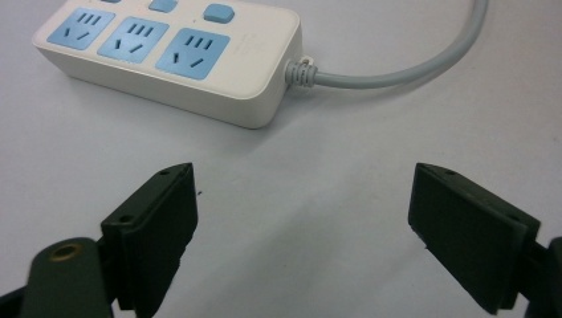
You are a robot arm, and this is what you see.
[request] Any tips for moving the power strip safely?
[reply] Grip it by its rigid body rather than pulling on the cord, and unplug it from the wall first if possible.
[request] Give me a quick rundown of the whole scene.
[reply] A white power strip with blue sockets and blue switches sits at the upper left on a pale surface, with a grey cord running off toward the top right. Two dark gripper fingers come in from the lower left and lower right, with nothing held between them.
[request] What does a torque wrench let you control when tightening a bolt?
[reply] The amount of torque applied
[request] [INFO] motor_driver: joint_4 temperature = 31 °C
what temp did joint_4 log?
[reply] Joint_4 logged 31 °C.
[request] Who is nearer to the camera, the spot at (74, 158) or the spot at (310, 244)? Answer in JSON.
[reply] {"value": "spot at (310, 244)"}
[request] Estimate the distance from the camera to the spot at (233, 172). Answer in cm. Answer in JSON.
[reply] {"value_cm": 16.2}
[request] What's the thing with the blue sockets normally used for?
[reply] It's used to supply mains power to several plugged-in devices at once.
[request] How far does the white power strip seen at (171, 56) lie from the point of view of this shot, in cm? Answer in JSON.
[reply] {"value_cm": 16.2}
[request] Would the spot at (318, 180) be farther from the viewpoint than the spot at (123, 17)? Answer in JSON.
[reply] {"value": false}
